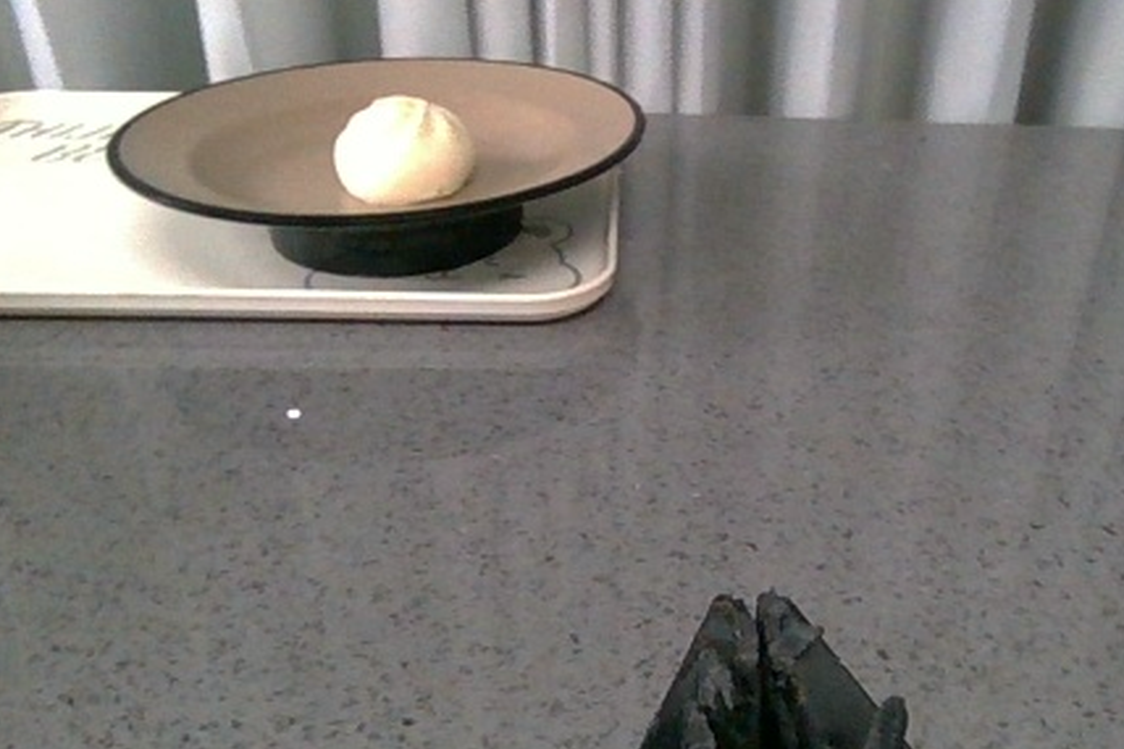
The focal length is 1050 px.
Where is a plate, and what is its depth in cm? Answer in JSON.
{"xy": [235, 151], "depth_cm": 47.1}
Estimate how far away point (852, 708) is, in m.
0.081
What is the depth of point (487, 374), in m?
0.375
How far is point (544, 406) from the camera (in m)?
0.358
